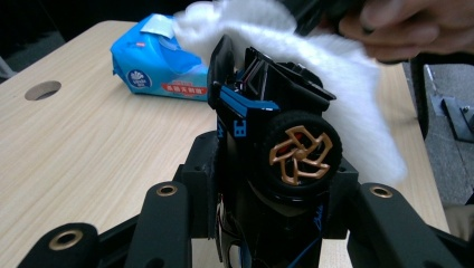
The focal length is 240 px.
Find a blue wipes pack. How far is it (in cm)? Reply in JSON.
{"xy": [160, 70], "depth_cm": 29.8}
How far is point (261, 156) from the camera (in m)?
0.069
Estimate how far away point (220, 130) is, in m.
0.092
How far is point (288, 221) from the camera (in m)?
0.075
